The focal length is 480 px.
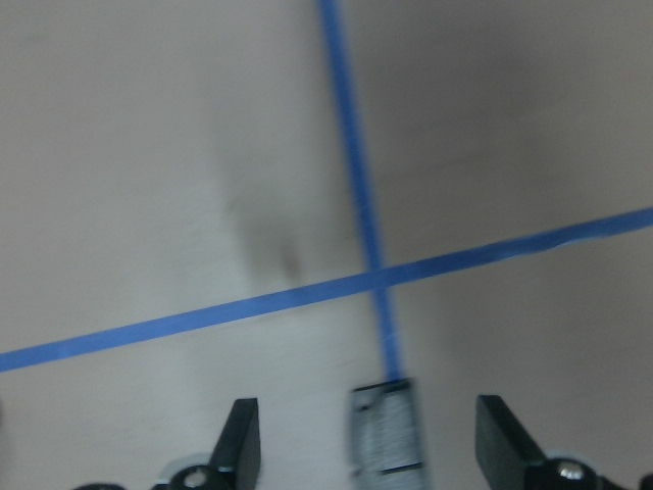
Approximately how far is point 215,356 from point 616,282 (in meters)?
0.215

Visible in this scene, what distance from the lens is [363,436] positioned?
261 mm

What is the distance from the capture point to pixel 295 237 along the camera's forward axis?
245 mm

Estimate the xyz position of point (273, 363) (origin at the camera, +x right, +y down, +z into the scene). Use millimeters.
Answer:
(-33, 63, 256)

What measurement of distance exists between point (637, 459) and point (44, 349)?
0.334m

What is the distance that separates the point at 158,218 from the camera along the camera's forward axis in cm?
24.1

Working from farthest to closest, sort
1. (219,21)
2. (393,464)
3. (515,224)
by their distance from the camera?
1. (393,464)
2. (515,224)
3. (219,21)

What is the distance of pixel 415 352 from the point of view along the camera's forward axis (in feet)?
0.833

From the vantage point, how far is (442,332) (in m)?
0.252

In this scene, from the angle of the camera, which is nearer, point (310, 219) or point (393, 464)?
point (310, 219)

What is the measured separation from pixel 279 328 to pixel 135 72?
14.4 cm

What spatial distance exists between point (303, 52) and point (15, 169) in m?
0.155

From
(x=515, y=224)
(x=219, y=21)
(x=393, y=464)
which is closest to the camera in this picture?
(x=219, y=21)

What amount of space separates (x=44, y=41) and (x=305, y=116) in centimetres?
13.0

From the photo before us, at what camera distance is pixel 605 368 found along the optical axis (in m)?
0.258

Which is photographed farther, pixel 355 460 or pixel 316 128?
pixel 355 460

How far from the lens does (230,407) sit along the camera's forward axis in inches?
10.26

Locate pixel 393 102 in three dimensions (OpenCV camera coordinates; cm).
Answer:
(2.8, -7.0, 23.1)

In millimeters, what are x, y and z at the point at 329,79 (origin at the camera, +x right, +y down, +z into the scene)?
(-3, -82, 234)

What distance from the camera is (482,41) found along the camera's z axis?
227 millimetres

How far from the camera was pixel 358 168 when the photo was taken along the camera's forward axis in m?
0.238

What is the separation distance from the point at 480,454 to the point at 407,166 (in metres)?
0.140

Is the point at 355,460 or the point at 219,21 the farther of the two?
the point at 355,460
